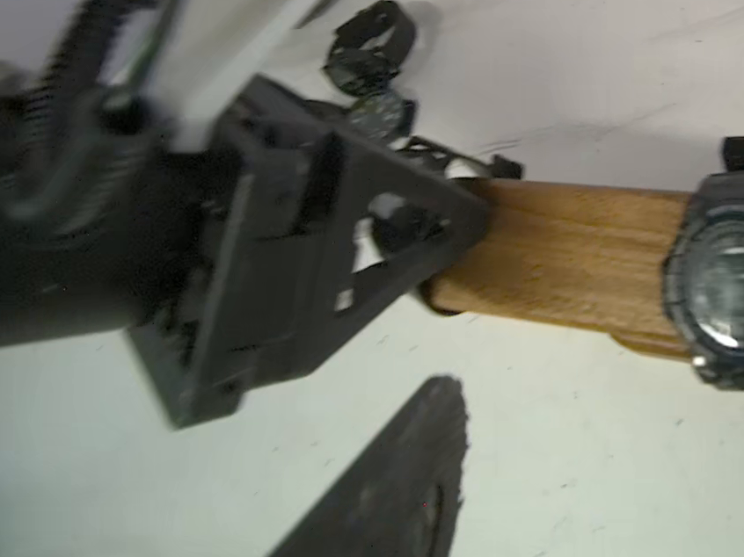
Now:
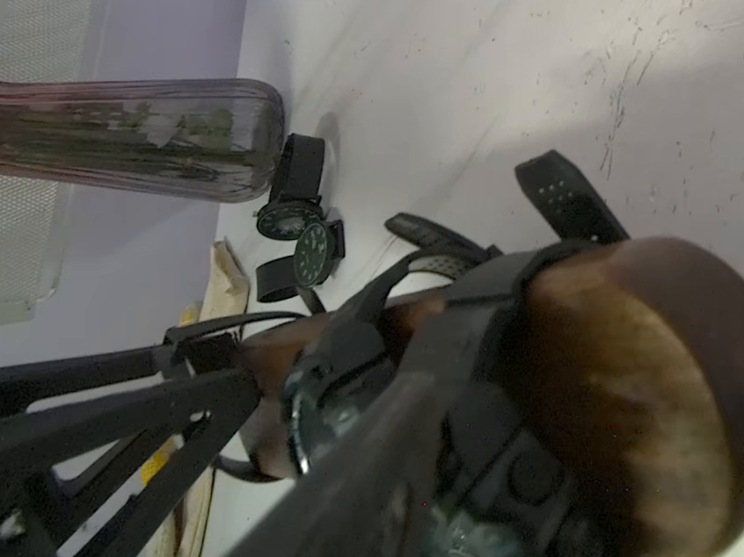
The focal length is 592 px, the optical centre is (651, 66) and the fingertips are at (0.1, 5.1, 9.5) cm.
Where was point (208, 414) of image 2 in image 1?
[449, 223]
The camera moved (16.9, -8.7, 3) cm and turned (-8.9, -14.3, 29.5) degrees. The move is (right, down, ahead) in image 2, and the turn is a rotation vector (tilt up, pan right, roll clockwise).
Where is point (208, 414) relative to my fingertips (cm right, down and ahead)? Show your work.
Same point in image 1: (449, 223)
Lens distortion: small
Without the rotation = (449, 223) rotated by (8.9, 14.3, -29.5) degrees = (675, 164)
Disparity in x = 675 - 208 = 467 px
Pixels from centre = 675 - 651 = 24 px
Depth = (focal length * move right - pixels from centre * move ahead) / disparity = (592 * 16.9 - 24 * 3) / 467 = (10004.8 - 72) / 467 = 9932.8 / 467 = 21.3 cm
Right of the camera ~ -16.0 cm
Down from the camera ~ 11.7 cm
Offset = (right, down, depth) - fingertips = (-16.0, 11.7, 21.3) - (0.1, 5.1, 9.5) = (-16.1, 6.6, 11.8) cm
Would closing now pinch that exact spot? no
